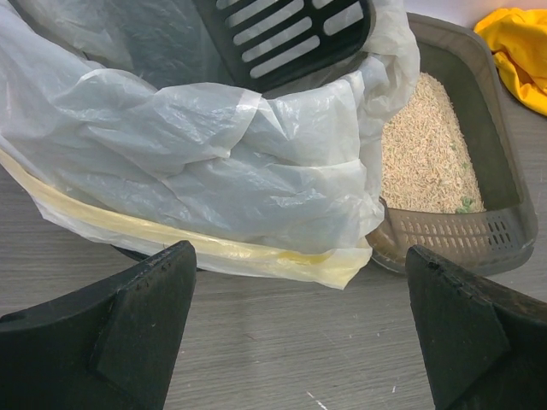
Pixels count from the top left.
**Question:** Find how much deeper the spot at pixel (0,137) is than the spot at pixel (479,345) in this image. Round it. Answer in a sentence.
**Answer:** Compared with the spot at pixel (479,345), the spot at pixel (0,137) is farther from the lens by 10 centimetres.

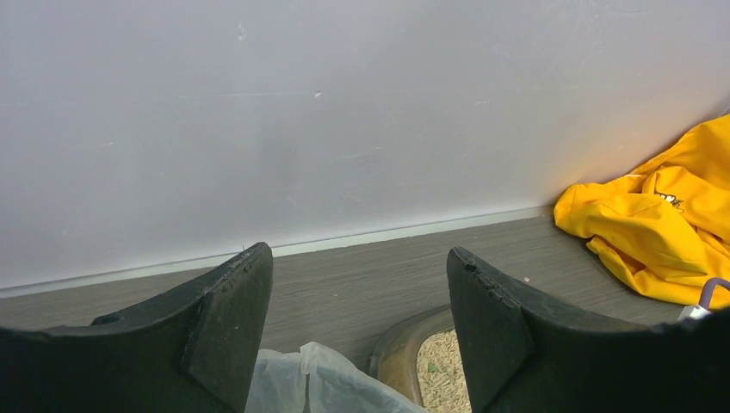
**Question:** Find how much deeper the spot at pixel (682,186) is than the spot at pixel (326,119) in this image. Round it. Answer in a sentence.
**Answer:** Compared with the spot at pixel (326,119), the spot at pixel (682,186) is farther from the lens by 24 centimetres.

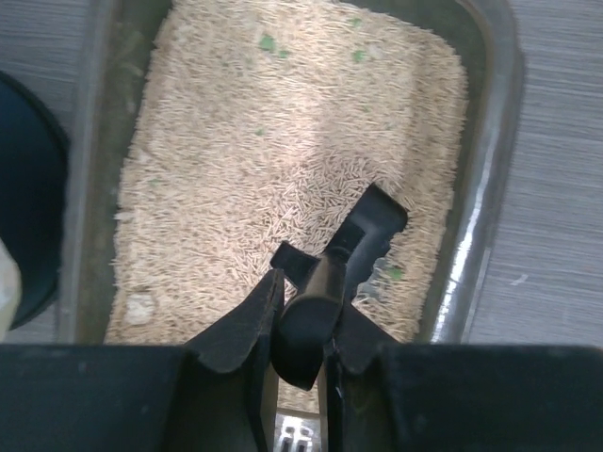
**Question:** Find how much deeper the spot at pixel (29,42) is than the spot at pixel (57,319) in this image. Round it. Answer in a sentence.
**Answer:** Compared with the spot at pixel (57,319), the spot at pixel (29,42) is farther from the lens by 7 centimetres.

